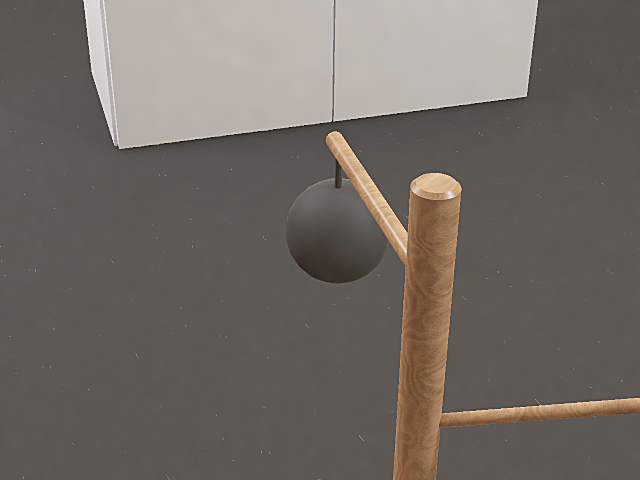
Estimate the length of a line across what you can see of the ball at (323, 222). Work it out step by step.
Physical size: about 5.3 cm
Edge pixels: (303, 191), (359, 278)
Size in pixels = sqrt((359 - 303)^2 + (278 - 191)^2) = 103 px
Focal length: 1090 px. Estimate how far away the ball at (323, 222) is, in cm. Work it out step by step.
Distance = focal length * physical size / size in pixels = 1090 * 5.3 / 103 = 56.1 cm
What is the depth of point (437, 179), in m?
0.436
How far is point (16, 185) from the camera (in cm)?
117.3
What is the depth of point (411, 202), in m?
0.435
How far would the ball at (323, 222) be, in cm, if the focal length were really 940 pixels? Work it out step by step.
Distance = focal length * physical size / size in pixels = 940 * 5.3 / 103 = 48.4 cm
